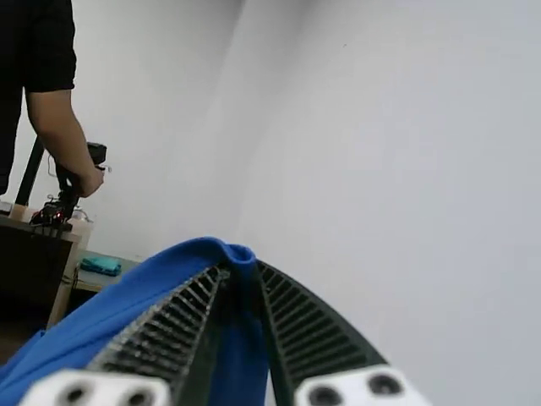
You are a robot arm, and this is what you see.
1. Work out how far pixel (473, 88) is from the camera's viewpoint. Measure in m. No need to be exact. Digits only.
0.59
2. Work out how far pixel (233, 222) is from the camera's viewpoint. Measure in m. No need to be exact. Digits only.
1.22
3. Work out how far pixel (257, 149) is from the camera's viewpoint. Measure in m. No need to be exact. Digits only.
1.23
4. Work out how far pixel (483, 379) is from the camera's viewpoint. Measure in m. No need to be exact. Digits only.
0.44
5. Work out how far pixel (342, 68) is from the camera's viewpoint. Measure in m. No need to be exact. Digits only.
0.94
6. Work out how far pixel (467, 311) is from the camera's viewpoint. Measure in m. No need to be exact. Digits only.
0.48
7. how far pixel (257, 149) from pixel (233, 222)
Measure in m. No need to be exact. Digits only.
0.24
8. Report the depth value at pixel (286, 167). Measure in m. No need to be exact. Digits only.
1.03
